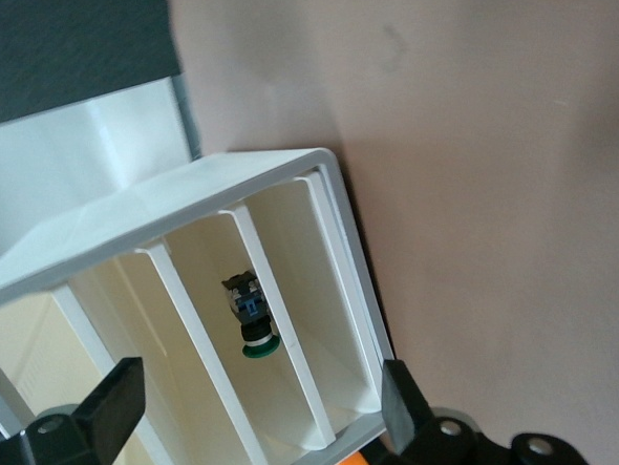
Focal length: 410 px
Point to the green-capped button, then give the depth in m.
252,324, 0.389 metres

